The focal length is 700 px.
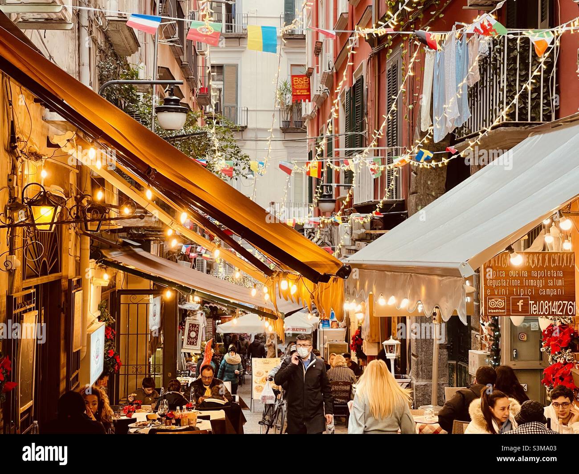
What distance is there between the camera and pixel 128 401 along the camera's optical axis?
11.1 m

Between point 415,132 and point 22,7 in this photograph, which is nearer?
point 22,7

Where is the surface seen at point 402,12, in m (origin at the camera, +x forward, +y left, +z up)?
(13.48, -2.19, 4.33)

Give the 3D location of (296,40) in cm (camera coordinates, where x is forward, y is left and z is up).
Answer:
(3603, -36, 1013)

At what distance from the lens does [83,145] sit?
28.3 ft

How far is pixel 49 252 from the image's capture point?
9.00 m

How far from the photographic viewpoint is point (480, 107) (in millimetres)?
9445

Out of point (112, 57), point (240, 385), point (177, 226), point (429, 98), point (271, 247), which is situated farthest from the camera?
point (240, 385)

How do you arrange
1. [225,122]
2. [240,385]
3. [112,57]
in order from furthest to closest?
[225,122] → [240,385] → [112,57]

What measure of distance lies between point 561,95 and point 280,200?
26.7 metres

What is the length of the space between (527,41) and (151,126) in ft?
24.3

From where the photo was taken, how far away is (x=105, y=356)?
11812 millimetres

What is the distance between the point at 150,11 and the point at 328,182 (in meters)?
8.48

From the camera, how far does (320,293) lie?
6023mm

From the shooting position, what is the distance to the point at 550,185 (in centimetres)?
602

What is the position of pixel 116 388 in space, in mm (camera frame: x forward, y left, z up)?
(13766, 3418, -2984)

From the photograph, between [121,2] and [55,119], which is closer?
[55,119]

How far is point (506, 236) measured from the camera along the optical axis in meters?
4.86

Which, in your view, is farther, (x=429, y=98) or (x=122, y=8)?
(x=122, y=8)

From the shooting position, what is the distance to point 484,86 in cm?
927

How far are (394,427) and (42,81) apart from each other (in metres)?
4.57

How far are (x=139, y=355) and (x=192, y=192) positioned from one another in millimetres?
9840

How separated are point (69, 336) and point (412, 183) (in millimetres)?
6980
